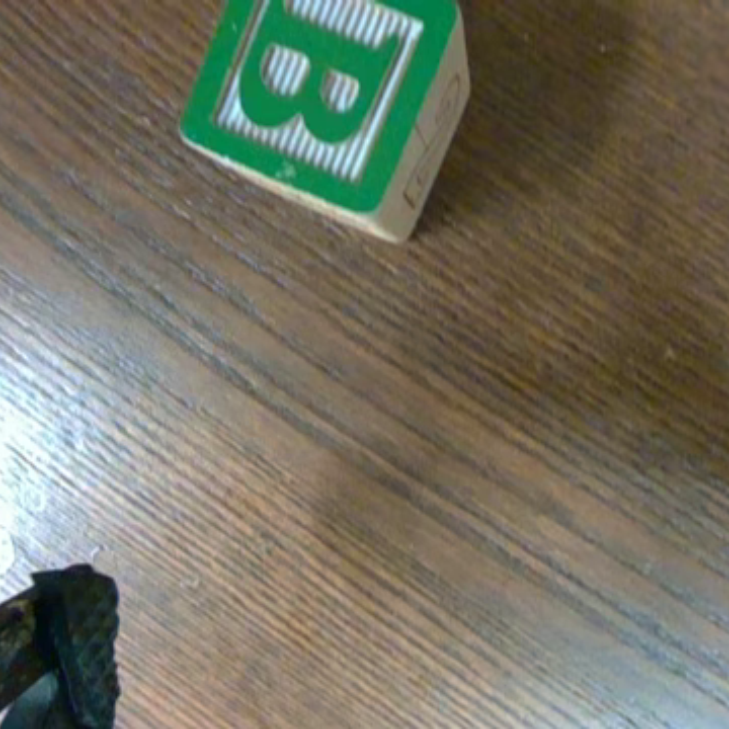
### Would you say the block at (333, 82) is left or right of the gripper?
Left.

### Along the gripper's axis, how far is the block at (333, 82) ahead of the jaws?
0.023 m.

